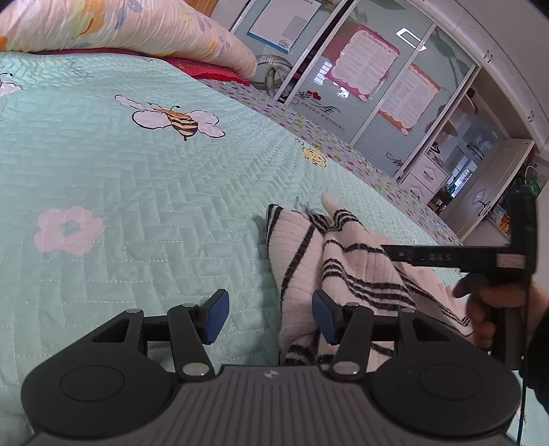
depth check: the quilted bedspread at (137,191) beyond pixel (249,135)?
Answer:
Nope.
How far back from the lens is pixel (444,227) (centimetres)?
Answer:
122.6 cm.
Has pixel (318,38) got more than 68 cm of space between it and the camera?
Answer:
Yep.
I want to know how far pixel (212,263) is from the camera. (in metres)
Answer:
0.188 m.
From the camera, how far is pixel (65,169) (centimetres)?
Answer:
16.1 cm.
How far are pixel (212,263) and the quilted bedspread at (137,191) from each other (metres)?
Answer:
0.091 m.
